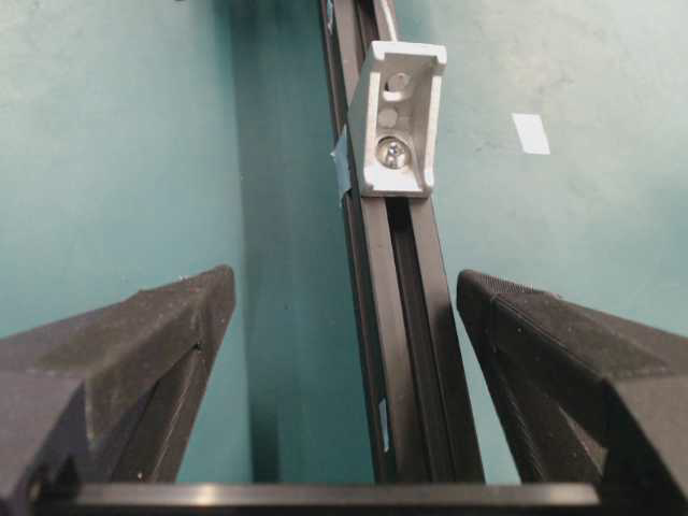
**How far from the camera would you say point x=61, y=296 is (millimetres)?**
184 millimetres.

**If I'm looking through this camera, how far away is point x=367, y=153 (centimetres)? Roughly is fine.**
17 centimetres.

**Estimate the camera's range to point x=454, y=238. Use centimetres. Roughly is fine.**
22 centimetres.

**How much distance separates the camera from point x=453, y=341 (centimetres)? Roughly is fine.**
16 centimetres.

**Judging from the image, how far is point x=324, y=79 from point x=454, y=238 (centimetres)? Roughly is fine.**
7 centimetres.

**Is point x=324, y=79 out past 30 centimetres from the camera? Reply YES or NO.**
NO.

